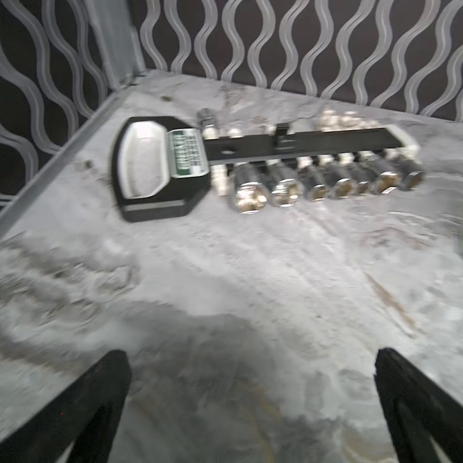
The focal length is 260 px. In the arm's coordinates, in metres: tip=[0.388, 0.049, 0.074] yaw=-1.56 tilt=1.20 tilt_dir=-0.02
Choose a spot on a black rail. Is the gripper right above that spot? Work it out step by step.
Black rail: pixel (330, 143)
Where the gripper would land: (243, 400)
Gap right in the picture ≈ 0.085 m
Gap up in the picture ≈ 0.219 m
Picture right, in the arm's axes = (cos(yaw), sin(yaw)) = (cos(-1.56), sin(-1.56)) = (0.011, -1.000)
Picture up, in the arm's axes = (-sin(yaw), cos(yaw)) = (1.000, 0.011)
Move = gap right × picture right + gap up × picture up = 0.085 × (0.011, -1.000) + 0.219 × (1.000, 0.011) = (0.220, -0.083) m
Goal = tip + move = (0.388, 0.049) + (0.220, -0.083) = (0.608, -0.034) m
Length of the move = √(0.220² + (-0.083)²) = 0.235 m
Lined up (within 0.02 m)? 0.235 ≥ 0.02, so no
